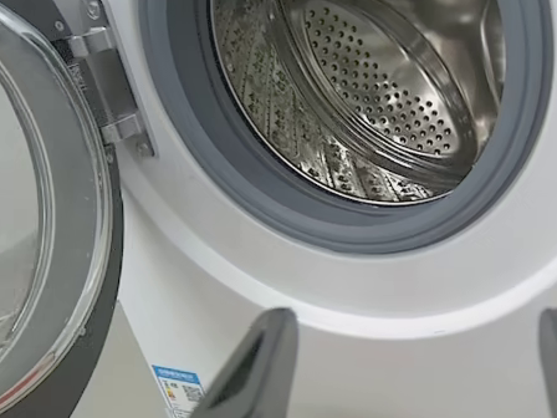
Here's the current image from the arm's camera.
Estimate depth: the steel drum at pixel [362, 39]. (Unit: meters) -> 0.866
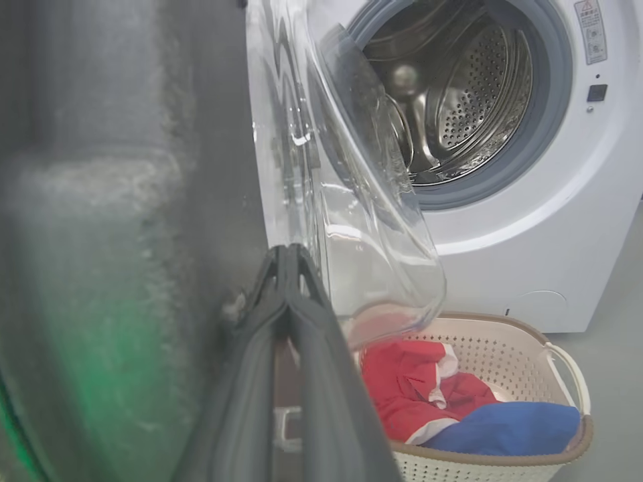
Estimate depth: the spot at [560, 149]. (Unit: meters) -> 0.500
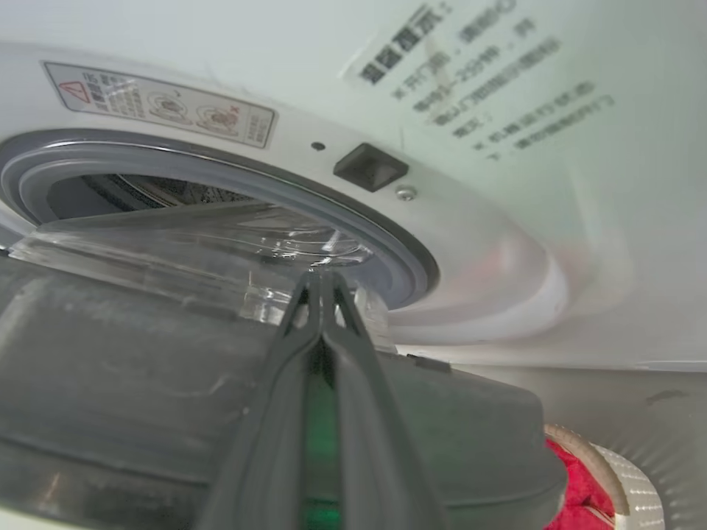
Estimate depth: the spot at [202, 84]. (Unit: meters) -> 0.107
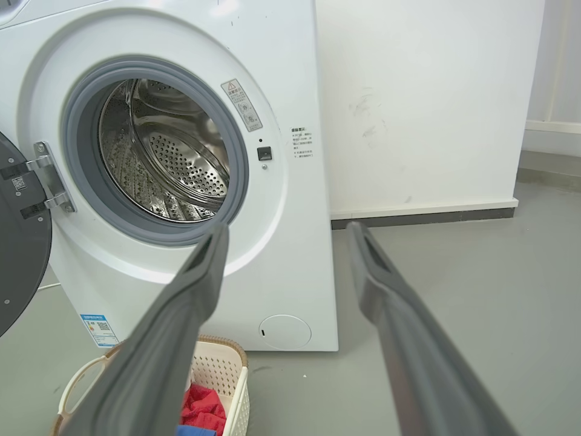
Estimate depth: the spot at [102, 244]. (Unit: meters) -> 0.611
